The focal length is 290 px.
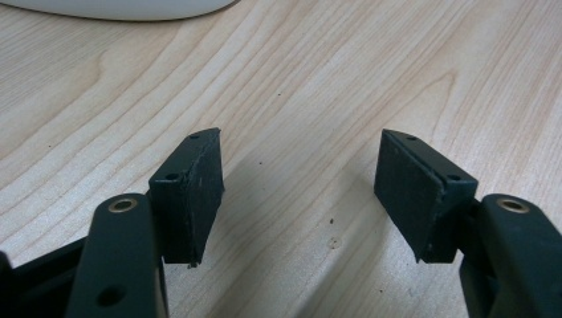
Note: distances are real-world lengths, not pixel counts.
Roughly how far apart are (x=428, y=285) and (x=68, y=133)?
0.475ft

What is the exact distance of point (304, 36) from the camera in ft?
0.46

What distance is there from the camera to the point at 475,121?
0.12m

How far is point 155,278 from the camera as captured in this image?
49 mm

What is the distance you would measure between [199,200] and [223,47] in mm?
89

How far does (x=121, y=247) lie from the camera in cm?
5.5

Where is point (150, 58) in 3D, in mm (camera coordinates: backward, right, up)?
(-132, -60, 46)

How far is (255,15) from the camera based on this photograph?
147mm

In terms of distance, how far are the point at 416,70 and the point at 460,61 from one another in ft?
0.08

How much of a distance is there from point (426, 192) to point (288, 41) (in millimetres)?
99

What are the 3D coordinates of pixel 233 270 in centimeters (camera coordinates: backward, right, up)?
(-9.3, -1.5, -3.7)

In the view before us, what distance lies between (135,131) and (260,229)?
6.4cm

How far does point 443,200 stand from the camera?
6.7 cm

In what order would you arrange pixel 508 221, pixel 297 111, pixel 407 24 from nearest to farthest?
pixel 508 221 < pixel 297 111 < pixel 407 24

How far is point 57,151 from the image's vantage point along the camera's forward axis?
0.11m

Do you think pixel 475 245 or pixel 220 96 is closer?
pixel 475 245

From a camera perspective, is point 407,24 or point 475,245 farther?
point 407,24

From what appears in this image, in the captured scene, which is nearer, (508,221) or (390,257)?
(508,221)

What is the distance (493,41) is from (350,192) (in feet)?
0.38

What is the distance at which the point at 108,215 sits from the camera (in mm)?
63

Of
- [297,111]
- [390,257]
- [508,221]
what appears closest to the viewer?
[508,221]

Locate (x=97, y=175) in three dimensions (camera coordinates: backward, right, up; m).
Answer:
(-0.107, -0.068, -0.006)

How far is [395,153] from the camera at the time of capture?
85 mm
